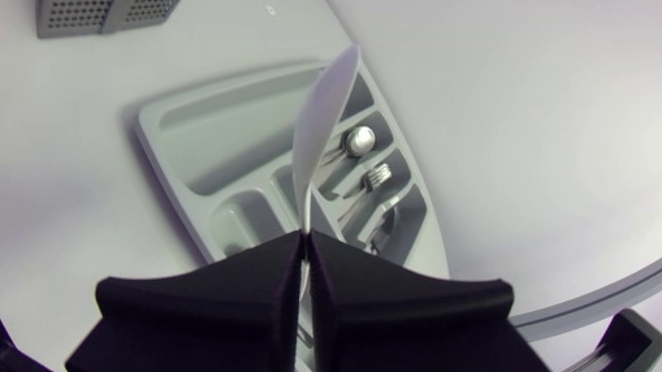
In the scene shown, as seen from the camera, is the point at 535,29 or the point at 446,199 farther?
the point at 446,199

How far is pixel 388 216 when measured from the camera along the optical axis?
1.539ft

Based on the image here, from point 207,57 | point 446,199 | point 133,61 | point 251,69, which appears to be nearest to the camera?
point 133,61

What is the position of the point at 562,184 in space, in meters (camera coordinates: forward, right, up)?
(0.557, 0.563, -0.011)

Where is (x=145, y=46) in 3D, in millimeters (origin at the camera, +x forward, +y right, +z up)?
(219, -177, 131)

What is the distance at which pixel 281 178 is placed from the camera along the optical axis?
283 millimetres

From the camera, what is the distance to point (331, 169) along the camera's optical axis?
387 millimetres

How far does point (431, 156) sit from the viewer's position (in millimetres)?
687

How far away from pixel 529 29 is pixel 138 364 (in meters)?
0.713

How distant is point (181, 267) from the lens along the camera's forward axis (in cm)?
20.1

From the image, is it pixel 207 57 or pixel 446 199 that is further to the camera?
pixel 446 199

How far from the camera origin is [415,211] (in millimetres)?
483

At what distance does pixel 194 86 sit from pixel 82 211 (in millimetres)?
164

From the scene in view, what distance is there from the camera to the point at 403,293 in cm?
5.1

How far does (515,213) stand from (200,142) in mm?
717

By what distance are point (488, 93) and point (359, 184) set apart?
15.25 inches

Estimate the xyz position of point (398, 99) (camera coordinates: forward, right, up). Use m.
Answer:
(0.662, 0.161, 0.200)

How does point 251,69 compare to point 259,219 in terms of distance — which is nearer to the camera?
point 259,219

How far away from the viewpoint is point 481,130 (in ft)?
1.985

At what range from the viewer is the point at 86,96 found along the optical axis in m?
0.166

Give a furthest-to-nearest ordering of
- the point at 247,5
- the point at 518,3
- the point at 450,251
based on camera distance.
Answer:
the point at 450,251 > the point at 518,3 > the point at 247,5

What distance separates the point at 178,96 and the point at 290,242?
0.175 metres

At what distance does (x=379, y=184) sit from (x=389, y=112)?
25.5 centimetres
